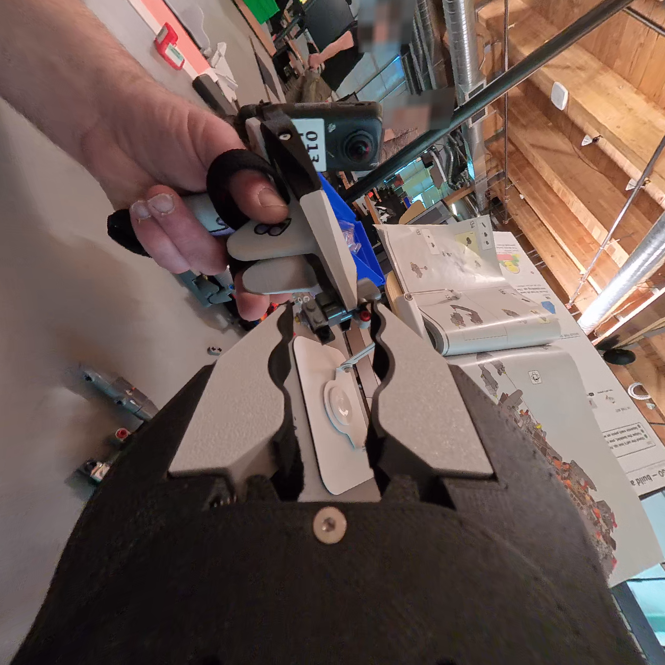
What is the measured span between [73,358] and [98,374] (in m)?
0.02

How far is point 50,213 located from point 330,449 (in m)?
0.37

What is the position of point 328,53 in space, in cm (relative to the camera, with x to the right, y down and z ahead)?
(-3.6, -273.3, 273.7)

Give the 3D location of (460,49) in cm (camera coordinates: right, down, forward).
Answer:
(188.4, -415.7, 409.6)

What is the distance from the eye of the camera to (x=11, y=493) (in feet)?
0.46

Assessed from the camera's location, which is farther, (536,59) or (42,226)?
(536,59)

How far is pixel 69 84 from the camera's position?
163 mm

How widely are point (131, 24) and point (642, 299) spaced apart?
5315mm

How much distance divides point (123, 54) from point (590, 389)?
0.58 m

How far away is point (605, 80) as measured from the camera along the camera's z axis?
301.7 centimetres

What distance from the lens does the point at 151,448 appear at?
2.60 inches

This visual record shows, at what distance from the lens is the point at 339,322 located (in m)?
0.15

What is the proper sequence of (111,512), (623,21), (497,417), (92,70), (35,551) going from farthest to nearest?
(623,21) > (92,70) > (35,551) > (497,417) > (111,512)

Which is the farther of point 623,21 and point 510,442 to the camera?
point 623,21

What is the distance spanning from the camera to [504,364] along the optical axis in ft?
1.15

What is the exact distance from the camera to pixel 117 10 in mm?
410

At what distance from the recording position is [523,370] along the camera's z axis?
35.1 centimetres
